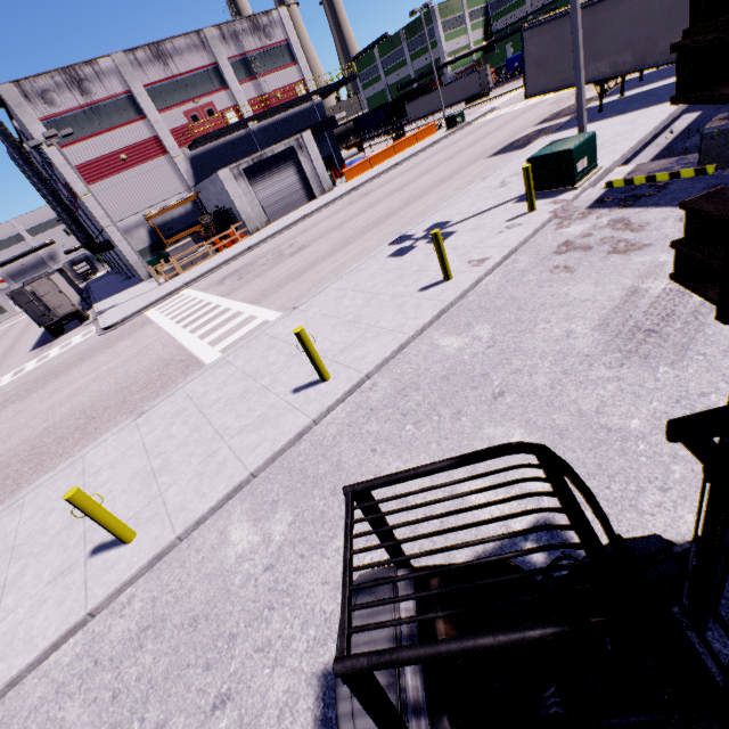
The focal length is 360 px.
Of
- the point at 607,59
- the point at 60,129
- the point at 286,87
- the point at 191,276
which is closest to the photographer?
the point at 607,59

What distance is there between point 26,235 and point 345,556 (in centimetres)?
10357

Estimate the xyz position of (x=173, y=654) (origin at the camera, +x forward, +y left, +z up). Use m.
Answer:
(4.05, 2.12, -3.22)

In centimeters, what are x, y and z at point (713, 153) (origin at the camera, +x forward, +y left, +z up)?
(791, -758, 459)

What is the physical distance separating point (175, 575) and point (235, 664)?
1730mm

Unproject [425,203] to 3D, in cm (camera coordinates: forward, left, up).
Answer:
(1670, -279, 739)

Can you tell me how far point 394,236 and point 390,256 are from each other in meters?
3.12

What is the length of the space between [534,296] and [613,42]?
15.8 m

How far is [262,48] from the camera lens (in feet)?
112

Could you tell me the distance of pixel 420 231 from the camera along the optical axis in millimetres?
12562

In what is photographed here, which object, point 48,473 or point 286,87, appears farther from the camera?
point 286,87

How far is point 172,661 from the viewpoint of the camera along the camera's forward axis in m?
3.99

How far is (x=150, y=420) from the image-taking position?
8766 mm

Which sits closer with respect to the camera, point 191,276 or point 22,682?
point 22,682

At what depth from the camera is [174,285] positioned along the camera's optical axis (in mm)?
24062

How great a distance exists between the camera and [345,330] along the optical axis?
8.59 meters

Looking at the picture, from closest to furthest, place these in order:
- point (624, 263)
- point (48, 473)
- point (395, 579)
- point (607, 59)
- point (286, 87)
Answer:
point (395, 579) → point (624, 263) → point (48, 473) → point (607, 59) → point (286, 87)

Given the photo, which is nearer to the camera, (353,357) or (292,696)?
(292,696)

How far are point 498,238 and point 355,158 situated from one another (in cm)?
4119

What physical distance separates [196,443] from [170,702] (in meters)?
4.15

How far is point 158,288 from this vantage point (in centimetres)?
2561

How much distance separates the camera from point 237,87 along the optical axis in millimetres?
33375

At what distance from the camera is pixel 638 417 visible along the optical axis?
4.17 metres
